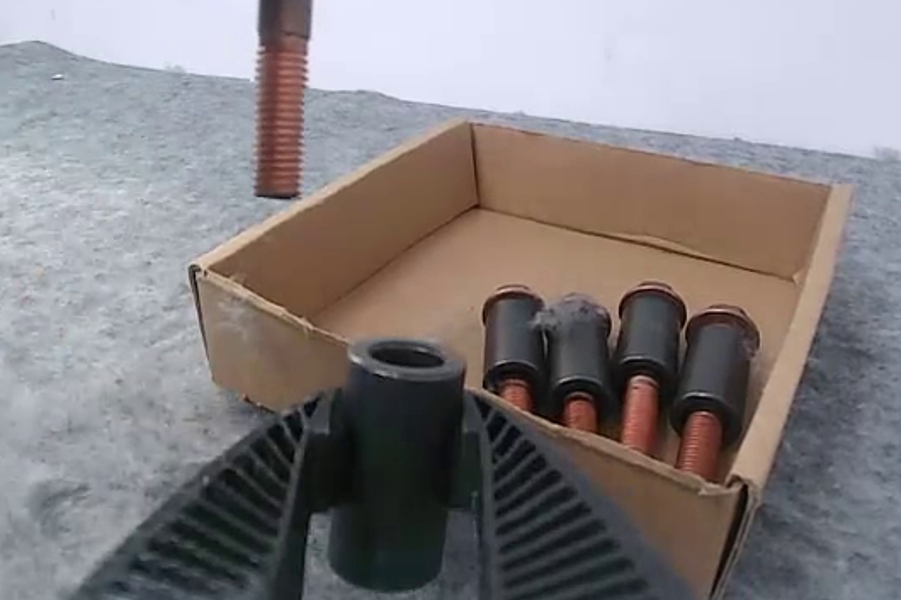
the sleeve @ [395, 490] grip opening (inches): 0.6
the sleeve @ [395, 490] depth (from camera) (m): 0.111
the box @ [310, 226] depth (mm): 242
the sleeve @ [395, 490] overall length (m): 0.037
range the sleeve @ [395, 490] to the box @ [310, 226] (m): 0.142
